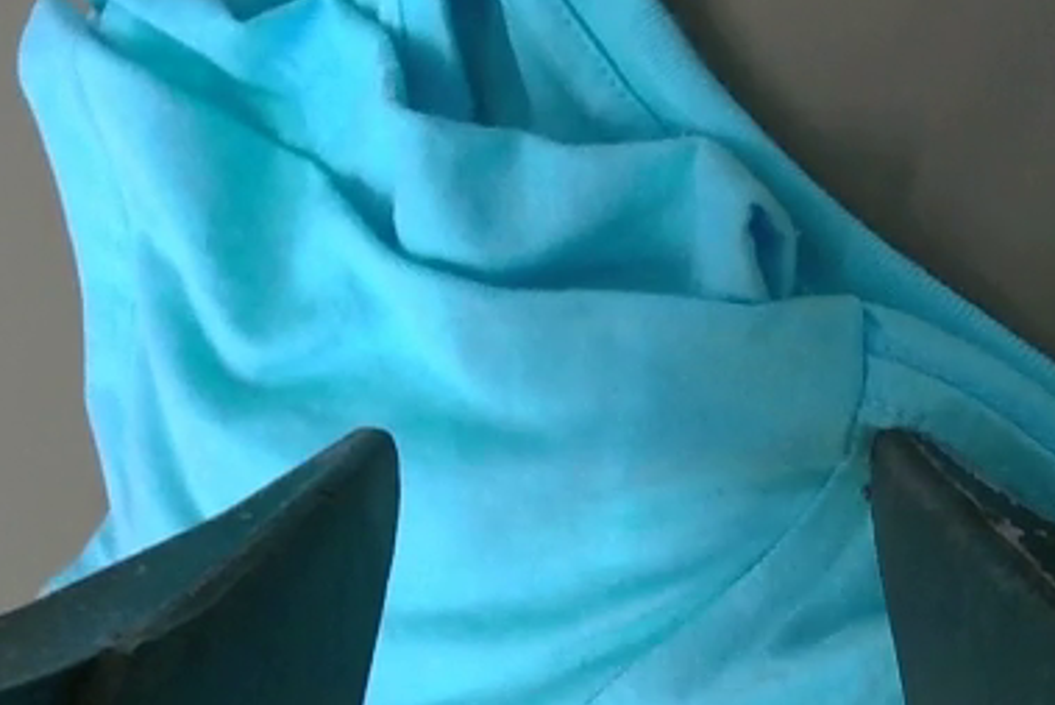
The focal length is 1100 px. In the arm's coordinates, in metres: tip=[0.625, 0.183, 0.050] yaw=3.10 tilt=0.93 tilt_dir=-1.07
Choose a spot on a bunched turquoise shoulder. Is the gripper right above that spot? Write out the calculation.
Bunched turquoise shoulder: pixel (524, 344)
Spot straight below the gripper: (651, 438)
Offset right in the picture ≈ -0.019 m
Offset up in the picture ≈ 0.012 m
Picture right, in the arm's axes = (cos(yaw), sin(yaw)) = (cos(3.10), sin(3.10)) = (-0.999, 0.042)
Picture up, in the arm's axes = (-sin(yaw), cos(yaw)) = (-0.042, -0.999)
Move = offset right × picture right + offset up × picture up = -0.019 × (-0.999, 0.042) + 0.012 × (-0.042, -0.999) = (0.018, -0.013) m
Target = tip + move = (0.625, 0.183) + (0.018, -0.013) = (0.643, 0.170) m
Length of the move = √(0.018² + (-0.013)²) = 0.022 m
Lined up (within 0.02 m)? 0.022 ≥ 0.02, so no
